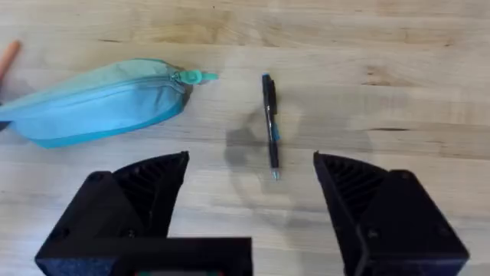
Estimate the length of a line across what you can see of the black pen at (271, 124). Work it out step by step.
Physical size ≈ 14.6 cm
Edge pixels: (267, 73), (276, 179)
Size in the image = √((276 − 267)² + (179 − 73)²) = 106 px
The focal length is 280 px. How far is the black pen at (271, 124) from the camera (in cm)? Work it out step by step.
Depth = focal length × physical size ÷ size in the image = 280 × 14.6 ÷ 106 = 38.6 cm
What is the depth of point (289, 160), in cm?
39.3
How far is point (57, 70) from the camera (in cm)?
40.5
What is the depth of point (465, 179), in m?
0.380
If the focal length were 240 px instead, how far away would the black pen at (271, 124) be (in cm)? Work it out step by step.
Depth = focal length × physical size ÷ size in the image = 240 × 14.6 ÷ 106 = 33.1 cm
